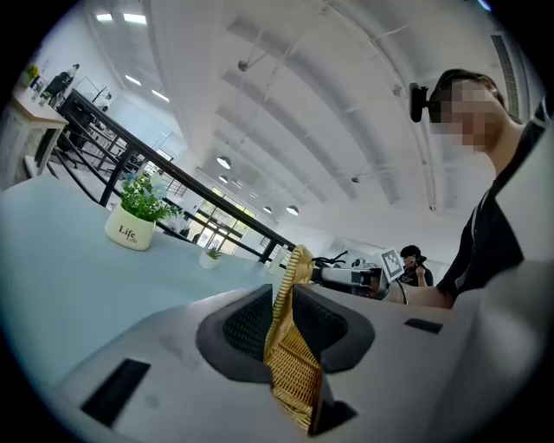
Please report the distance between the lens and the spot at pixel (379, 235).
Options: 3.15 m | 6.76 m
3.15 m
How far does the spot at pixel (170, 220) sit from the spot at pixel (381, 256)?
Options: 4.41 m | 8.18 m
8.18 m
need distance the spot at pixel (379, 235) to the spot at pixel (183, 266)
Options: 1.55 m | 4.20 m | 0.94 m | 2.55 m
4.20 m
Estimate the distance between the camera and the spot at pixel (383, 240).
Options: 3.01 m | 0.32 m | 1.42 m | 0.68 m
3.01 m
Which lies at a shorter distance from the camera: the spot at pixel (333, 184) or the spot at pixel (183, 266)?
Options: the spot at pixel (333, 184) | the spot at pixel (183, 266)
the spot at pixel (183, 266)
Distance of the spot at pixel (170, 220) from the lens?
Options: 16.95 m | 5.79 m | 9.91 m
5.79 m
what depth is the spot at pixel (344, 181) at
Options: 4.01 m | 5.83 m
4.01 m
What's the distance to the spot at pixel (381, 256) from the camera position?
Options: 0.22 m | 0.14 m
0.22 m
